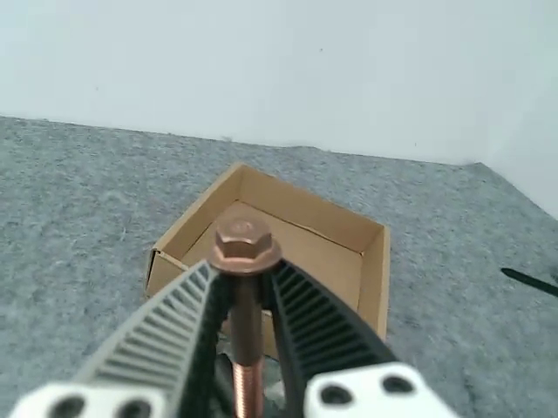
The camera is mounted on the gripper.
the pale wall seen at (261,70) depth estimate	46 cm
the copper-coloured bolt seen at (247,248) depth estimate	11 cm
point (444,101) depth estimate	59 cm
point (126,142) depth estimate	42 cm
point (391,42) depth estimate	50 cm
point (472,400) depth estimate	29 cm
